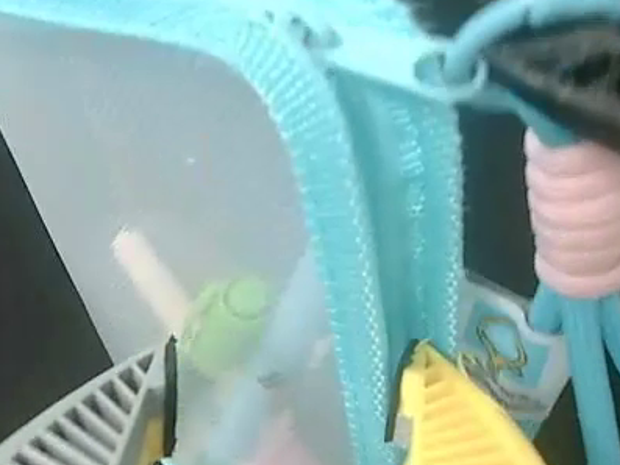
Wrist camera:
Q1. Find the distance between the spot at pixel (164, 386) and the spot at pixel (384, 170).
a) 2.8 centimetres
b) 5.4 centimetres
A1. b

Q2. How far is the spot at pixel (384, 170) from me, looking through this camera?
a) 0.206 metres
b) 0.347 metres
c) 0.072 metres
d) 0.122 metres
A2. d

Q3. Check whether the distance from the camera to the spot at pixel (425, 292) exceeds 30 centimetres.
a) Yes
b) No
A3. b

